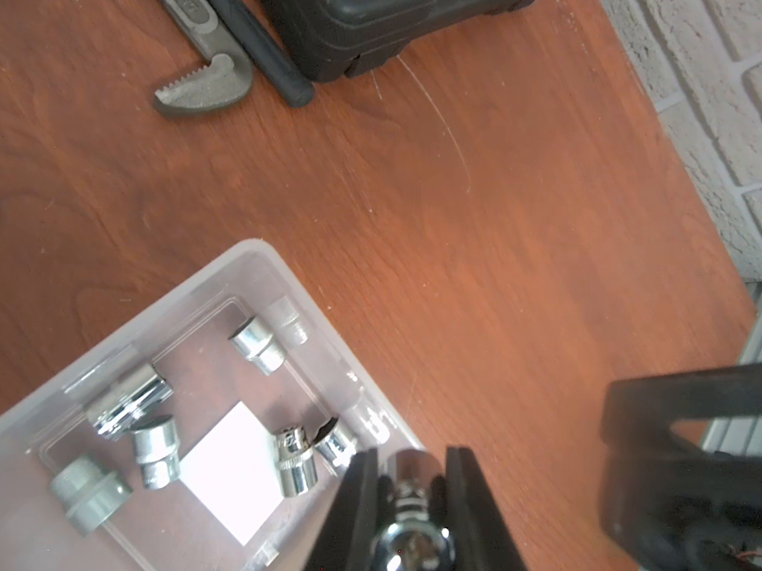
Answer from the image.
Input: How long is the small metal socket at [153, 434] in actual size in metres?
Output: 0.026
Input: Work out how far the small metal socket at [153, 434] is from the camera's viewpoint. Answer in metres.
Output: 0.163
